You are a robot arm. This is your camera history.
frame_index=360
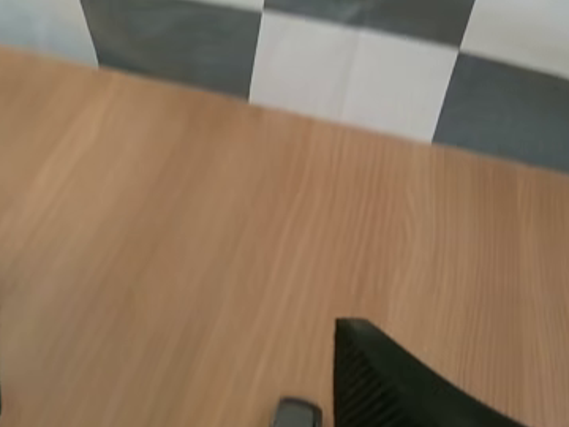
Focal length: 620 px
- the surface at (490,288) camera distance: 42.8cm
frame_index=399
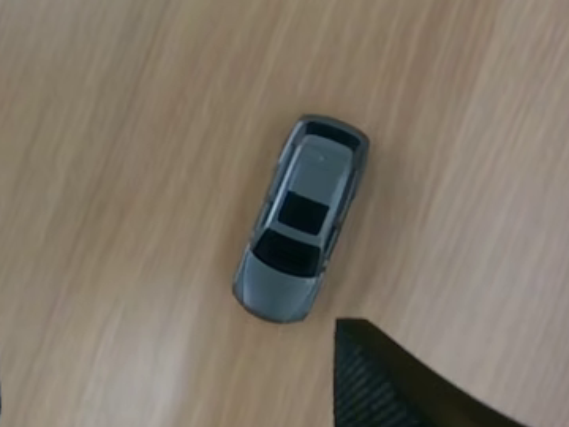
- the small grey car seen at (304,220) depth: 19.4cm
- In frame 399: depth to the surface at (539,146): 21.6cm
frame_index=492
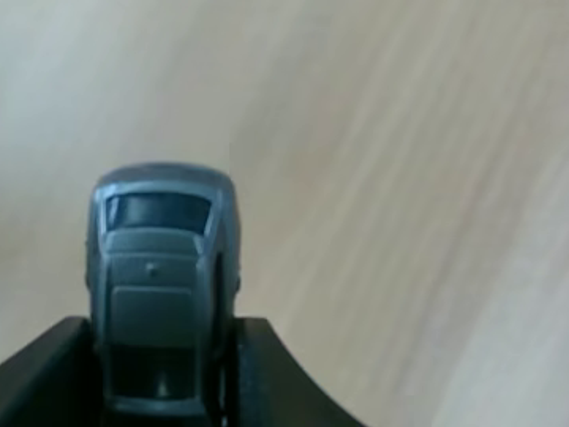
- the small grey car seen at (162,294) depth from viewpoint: 10.2cm
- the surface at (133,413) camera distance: 10.7cm
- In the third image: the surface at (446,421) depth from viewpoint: 25.6cm
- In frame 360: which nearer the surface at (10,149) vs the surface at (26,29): The surface at (10,149)
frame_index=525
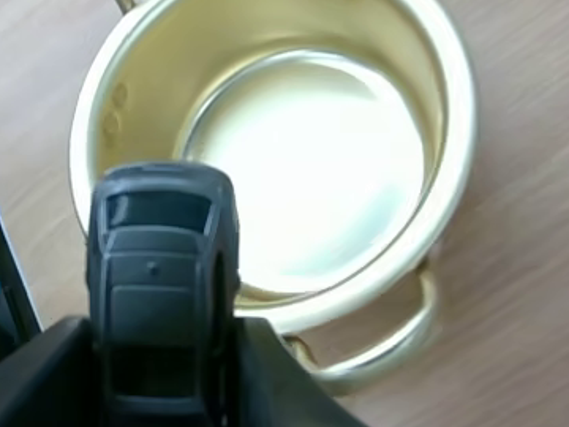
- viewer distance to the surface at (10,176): 35.5cm
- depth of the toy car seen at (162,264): 10.2cm
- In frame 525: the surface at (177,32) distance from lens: 28.2cm
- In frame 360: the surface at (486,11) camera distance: 44.2cm
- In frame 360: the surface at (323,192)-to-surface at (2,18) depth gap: 11.3cm
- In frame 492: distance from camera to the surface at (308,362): 25.6cm
